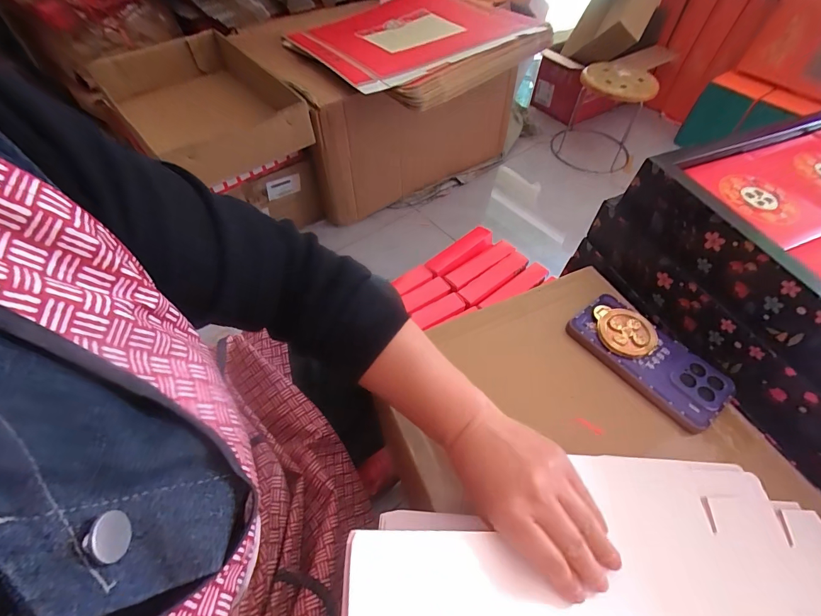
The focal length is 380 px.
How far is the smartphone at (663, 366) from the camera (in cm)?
39.1
